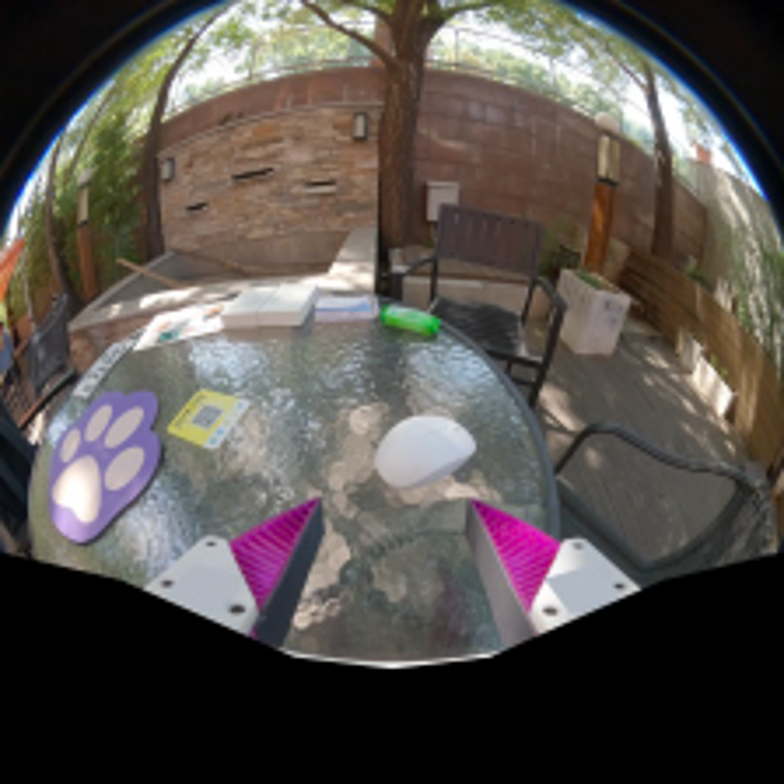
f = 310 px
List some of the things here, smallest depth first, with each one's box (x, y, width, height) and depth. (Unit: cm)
white computer mouse: [374, 416, 102, 74], 25.2 cm
yellow card: [168, 388, 80, 60], 30.7 cm
green bottle: [382, 304, 59, 32], 46.3 cm
white box: [224, 284, 94, 45], 48.4 cm
black metal chair: [392, 206, 175, 200], 119.3 cm
white box: [556, 270, 74, 84], 174.9 cm
white box: [427, 182, 31, 38], 258.1 cm

